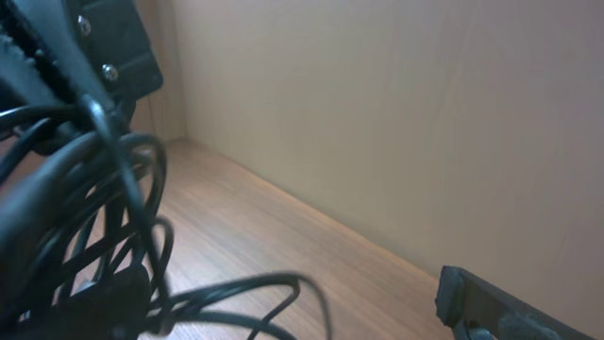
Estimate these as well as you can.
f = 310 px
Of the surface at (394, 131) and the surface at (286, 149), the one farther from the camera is the surface at (286, 149).
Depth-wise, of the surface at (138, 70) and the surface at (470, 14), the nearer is the surface at (138, 70).
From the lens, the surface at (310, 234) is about 66.9 centimeters away.
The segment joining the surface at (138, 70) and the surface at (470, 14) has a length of 44.8 centimeters.
